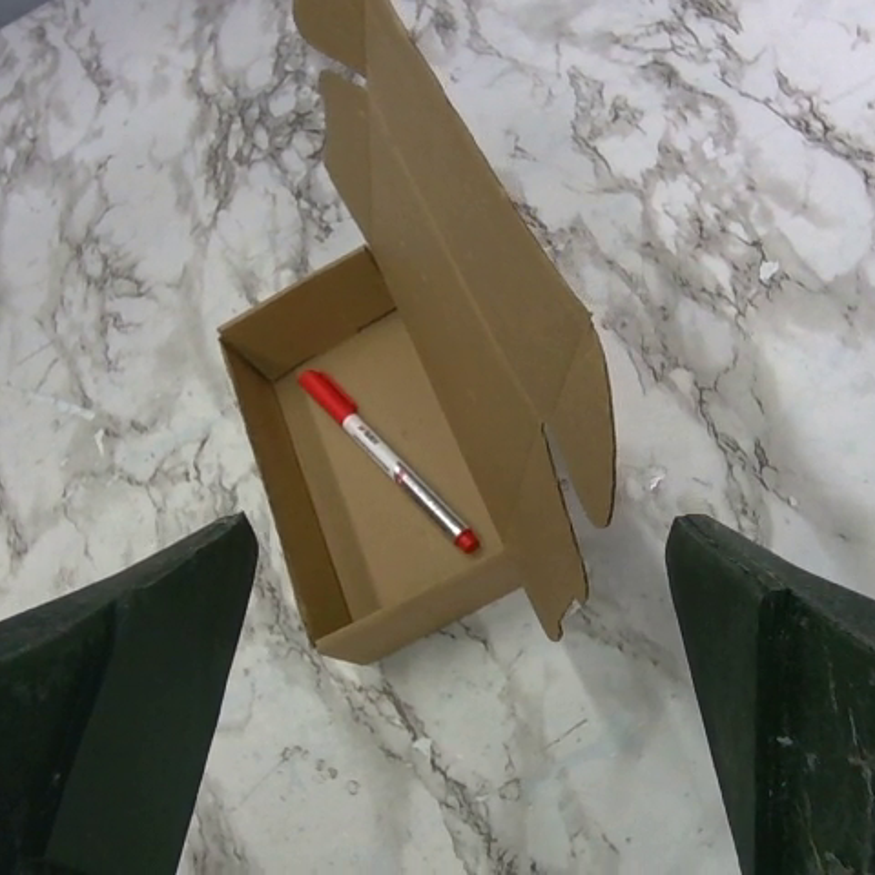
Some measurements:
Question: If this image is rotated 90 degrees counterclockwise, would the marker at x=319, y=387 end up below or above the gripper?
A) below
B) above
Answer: A)

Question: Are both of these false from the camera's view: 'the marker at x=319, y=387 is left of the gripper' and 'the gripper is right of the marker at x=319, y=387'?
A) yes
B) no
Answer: B)

